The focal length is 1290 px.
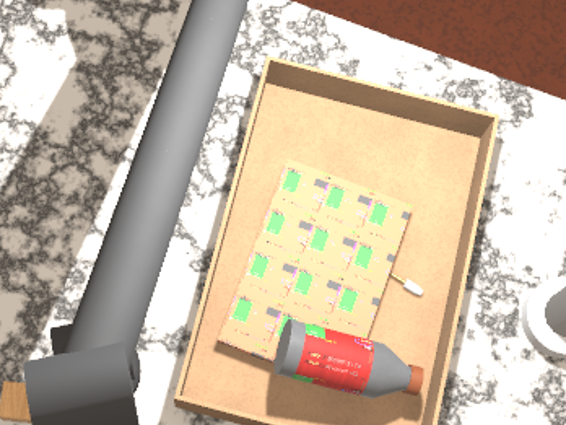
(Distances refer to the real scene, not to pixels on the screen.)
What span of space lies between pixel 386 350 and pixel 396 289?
0.346ft

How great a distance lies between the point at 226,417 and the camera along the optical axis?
134.3cm

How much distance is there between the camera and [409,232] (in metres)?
1.436

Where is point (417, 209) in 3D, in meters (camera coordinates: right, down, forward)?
(0.149, -0.004, 1.443)

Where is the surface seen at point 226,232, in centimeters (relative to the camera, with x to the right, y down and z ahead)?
(-6.2, 2.1, 142.1)

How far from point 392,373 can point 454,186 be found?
0.244m

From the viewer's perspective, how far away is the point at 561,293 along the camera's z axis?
1.333 metres

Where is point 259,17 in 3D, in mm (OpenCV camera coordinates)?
(-27, -226, 1492)

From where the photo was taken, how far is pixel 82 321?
36.44 inches

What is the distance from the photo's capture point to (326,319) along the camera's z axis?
4.534 ft

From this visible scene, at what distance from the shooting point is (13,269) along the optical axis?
4.578ft

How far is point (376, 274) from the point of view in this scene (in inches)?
55.07

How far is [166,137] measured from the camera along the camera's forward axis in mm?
1034

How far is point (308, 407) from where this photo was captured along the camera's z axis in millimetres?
1379
